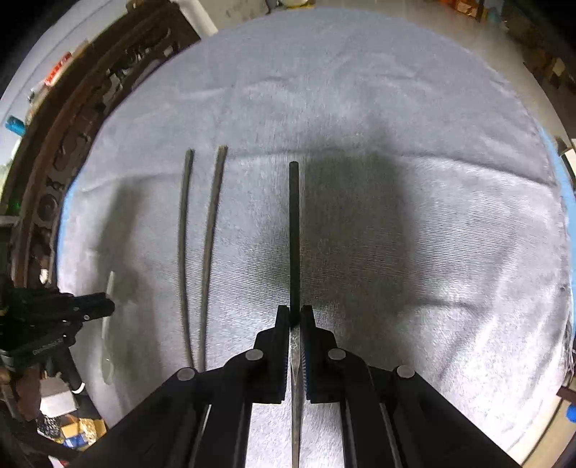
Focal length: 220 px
Query: Work out how far the spot at pixel (219, 71) is from the camera's viewpoint. Measure in cm. Roughly is fine.
Result: 22 cm
Query: How far is the spot at pixel (236, 162) from me, looking through this camera (cm)? Roughly is fine.
Result: 18 cm
Query: Can you tell if the spot at pixel (300, 246) is closer to the camera than the spot at pixel (316, 67)? Reply YES or NO.
Result: YES
Query: Compare the spot at pixel (230, 232) with the spot at pixel (422, 320): which one is closer to the camera?
Result: The spot at pixel (422, 320)
Query: Tell me the distance between the camera and the spot at pixel (283, 297). Measure in cm. Roughly is fine.
Result: 15 cm
Query: Compute the norm of the vector from the spot at pixel (316, 67) to the spot at pixel (236, 162). Measure in cm. Roughly is fine.
Result: 15 cm
